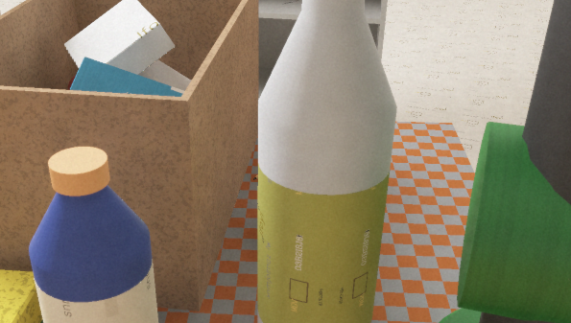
In camera coordinates, the spot at (84,69) has a depth of 47.9 cm.
The bottle seen at (97,291) has a depth from the camera of 34.5 cm.
Of the box seen at (122,38) and the spot at (43,219), the lower depth value goes to the spot at (43,219).
The spot at (0,228) appears at a camera distance of 47.4 cm.
